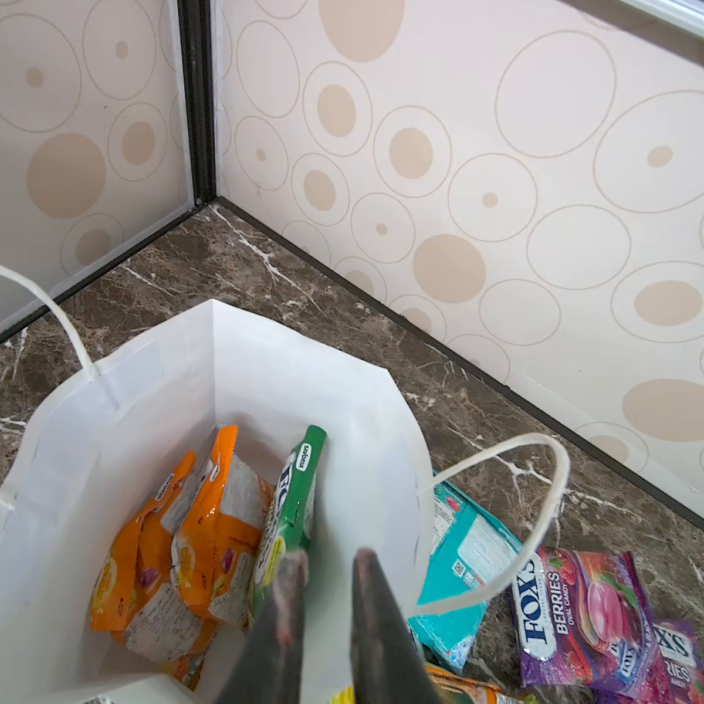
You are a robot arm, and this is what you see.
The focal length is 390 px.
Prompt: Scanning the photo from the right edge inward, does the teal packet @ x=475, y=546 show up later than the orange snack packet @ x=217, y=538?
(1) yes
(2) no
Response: 2

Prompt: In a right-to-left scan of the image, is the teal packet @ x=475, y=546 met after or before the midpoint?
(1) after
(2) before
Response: 2

